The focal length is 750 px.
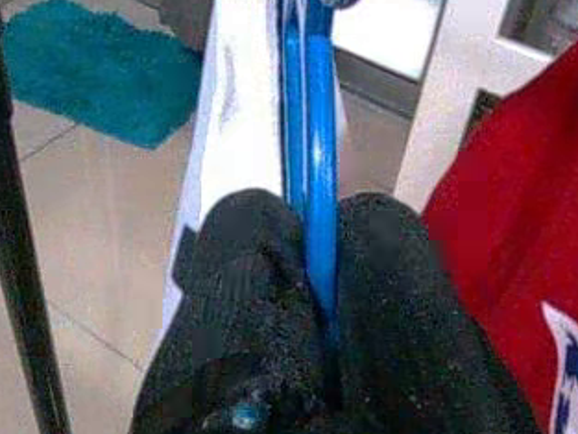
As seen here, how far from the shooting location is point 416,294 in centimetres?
7.3

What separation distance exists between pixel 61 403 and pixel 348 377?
48.7 cm

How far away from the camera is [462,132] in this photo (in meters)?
0.860

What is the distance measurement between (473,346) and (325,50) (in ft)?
0.139

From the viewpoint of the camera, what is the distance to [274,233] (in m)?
0.081

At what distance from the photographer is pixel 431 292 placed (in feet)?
0.242

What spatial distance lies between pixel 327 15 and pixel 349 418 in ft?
0.166

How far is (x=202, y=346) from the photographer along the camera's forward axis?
67 mm

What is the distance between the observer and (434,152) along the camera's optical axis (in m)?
0.899

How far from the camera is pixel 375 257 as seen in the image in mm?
78

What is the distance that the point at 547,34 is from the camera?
0.772m

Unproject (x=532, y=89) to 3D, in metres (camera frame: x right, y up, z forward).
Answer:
(0.096, 0.051, 0.301)

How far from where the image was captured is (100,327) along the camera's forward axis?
1.019 meters

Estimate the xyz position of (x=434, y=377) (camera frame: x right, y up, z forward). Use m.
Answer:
(0.012, -0.014, 0.066)

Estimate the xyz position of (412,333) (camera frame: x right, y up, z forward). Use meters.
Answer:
(0.011, -0.010, 0.069)
